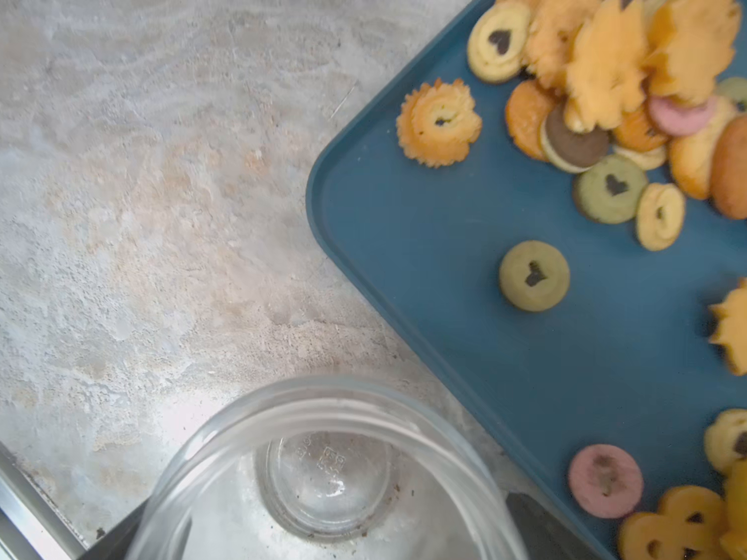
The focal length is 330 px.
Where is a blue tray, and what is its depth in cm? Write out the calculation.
Position in the image: (607, 368)
Edge pixels: (392, 81), (723, 408)
Apparent size = √((723 − 392)² + (408 − 81)²) = 465 px
True size ≈ 21.7 cm
Depth = focal length × true size ÷ apparent size = 330 × 21.7 ÷ 465 = 15.4 cm
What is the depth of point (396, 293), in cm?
16.6
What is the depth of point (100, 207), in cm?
17.5
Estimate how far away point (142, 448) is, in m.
0.163
